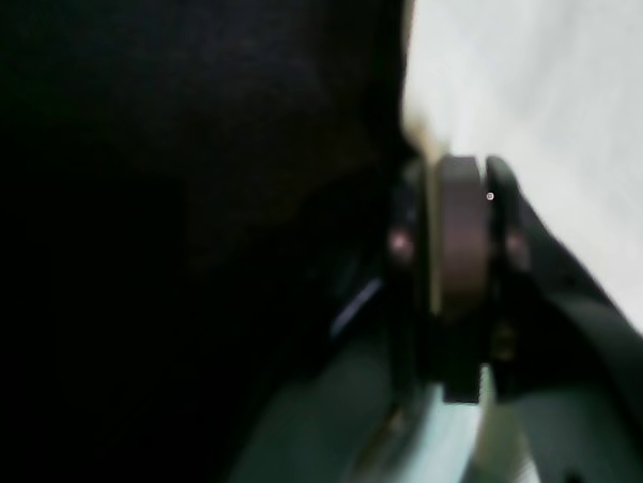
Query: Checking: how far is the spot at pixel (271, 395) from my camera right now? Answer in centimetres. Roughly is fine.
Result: 7
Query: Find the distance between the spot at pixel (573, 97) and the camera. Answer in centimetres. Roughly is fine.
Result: 12
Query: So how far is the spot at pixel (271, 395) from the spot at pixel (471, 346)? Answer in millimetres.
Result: 43
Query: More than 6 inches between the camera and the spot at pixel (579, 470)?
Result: No
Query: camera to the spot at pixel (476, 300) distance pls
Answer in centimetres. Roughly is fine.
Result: 9
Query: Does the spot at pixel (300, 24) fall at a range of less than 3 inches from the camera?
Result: No
